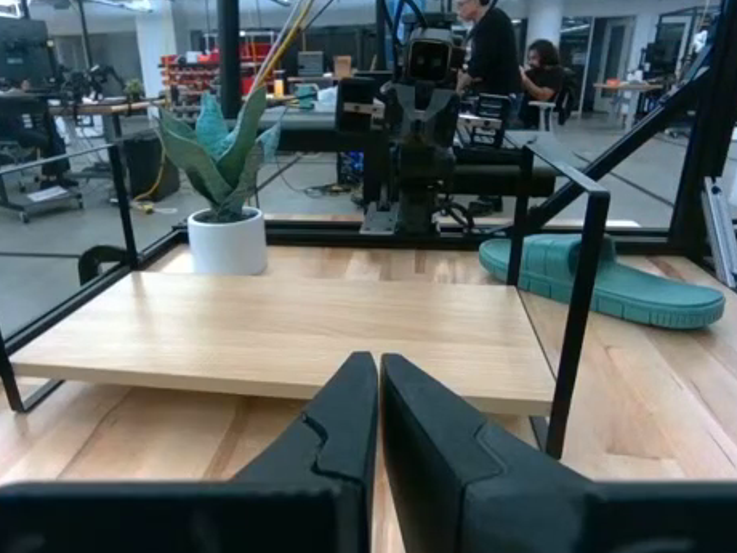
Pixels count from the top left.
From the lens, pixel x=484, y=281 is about 0.678 m away.
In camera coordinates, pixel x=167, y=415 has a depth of 0.412 m.
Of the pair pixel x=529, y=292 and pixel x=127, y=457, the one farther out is pixel x=529, y=292.
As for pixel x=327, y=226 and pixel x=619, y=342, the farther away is pixel x=327, y=226.
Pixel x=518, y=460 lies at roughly 0.064 m from the camera.
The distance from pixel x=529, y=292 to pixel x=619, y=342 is 0.130 m.
